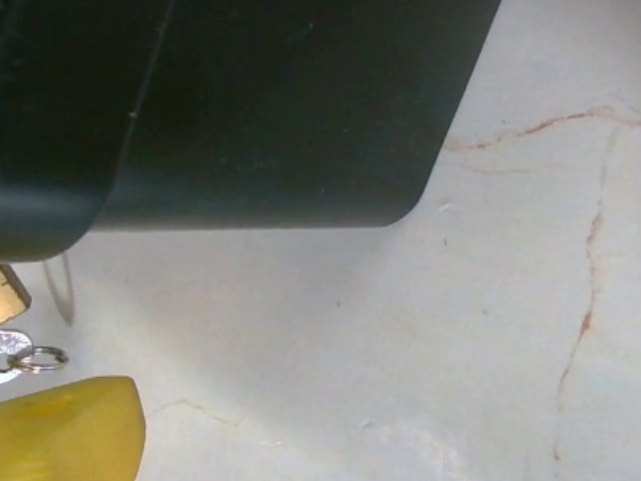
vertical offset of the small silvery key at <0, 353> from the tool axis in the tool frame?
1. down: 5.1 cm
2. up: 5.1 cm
1
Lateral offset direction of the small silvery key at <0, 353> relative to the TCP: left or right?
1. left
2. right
1
